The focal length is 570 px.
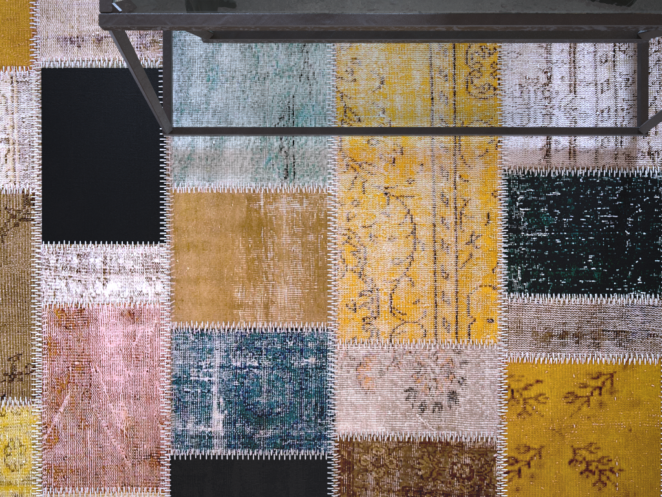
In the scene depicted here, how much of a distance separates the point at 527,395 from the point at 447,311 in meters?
0.21

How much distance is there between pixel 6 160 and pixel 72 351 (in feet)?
1.18

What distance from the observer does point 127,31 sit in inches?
40.0

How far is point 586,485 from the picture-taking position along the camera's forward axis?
102 centimetres

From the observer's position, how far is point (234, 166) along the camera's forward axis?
3.34 feet

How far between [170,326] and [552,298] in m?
0.68

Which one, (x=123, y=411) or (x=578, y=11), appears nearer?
(x=578, y=11)

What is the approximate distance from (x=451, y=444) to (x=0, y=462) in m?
0.80

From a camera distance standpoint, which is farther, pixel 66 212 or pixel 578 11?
pixel 66 212

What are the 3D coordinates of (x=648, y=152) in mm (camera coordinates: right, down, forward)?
(564, -177, 1019)

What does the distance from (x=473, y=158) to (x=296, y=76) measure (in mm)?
346

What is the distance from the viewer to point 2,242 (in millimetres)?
1020

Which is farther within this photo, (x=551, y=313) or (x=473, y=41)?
(x=551, y=313)

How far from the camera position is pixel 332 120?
3.34 ft

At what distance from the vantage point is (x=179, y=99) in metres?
1.02

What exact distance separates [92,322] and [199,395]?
23 cm

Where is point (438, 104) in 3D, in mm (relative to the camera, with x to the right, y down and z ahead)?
(191, -262, 1018)

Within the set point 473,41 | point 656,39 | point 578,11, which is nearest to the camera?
point 578,11

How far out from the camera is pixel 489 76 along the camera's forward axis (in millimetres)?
1018

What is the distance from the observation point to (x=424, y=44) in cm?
102

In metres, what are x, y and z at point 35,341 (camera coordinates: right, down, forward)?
(-0.53, 0.16, 1.02)

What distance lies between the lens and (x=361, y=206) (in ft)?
3.34

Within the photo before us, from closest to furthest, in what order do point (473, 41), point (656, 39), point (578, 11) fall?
point (578, 11), point (473, 41), point (656, 39)
